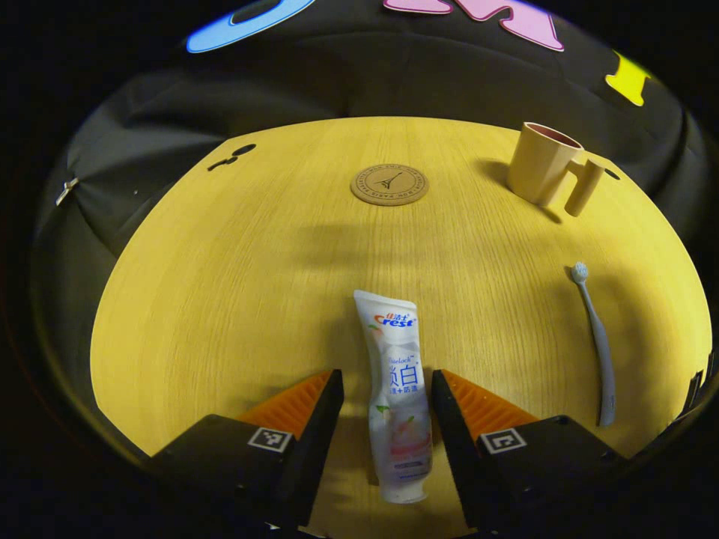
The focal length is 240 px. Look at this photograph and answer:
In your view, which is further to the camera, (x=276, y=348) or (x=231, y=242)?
(x=231, y=242)

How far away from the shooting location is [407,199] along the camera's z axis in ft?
0.809

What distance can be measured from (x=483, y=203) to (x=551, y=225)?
9.1 cm

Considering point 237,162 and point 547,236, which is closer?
point 547,236

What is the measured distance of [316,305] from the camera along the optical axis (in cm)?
18.5

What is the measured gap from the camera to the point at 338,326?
0.567ft

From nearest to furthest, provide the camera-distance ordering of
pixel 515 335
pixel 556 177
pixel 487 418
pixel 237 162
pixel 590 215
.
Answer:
1. pixel 487 418
2. pixel 515 335
3. pixel 556 177
4. pixel 590 215
5. pixel 237 162

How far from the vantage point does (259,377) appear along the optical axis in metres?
0.154

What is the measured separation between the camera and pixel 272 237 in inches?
9.19

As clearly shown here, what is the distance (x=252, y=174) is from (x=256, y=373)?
31.3 centimetres

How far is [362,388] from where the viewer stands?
144mm

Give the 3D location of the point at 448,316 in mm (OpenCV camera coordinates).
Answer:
(66, 40, 167)

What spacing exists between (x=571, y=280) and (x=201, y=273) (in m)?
0.379

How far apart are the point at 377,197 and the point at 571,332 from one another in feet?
0.815

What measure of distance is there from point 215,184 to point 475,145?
0.439 metres

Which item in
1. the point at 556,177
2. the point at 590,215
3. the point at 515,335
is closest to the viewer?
the point at 515,335

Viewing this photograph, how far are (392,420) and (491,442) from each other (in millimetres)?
62

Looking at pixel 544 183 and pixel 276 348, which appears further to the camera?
pixel 544 183

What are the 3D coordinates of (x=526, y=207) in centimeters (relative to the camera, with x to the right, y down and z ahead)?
(19.8, -8.8, 23.0)

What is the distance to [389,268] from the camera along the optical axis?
0.198m

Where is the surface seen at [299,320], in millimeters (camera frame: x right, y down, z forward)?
(-47, 44, 179)

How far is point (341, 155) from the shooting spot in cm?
32.1

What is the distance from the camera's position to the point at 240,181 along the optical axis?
1.026 ft
